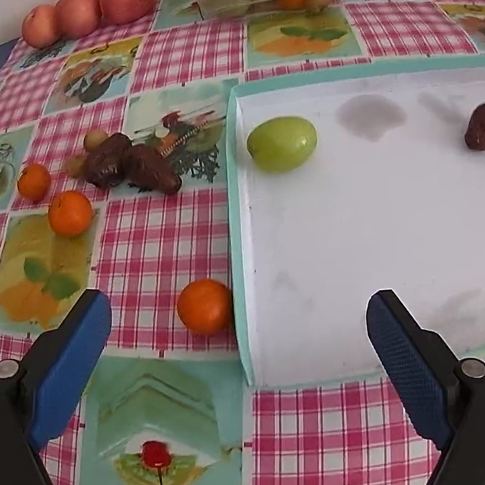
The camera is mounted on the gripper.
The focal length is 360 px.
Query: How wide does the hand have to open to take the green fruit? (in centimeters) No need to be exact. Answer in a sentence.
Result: The estimated width of the green fruit is 5 centimetres.
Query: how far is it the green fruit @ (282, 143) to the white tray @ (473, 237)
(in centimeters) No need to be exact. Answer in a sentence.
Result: The real-world distance between the green fruit @ (282, 143) and the white tray @ (473, 237) is approximately 15 centimetres.
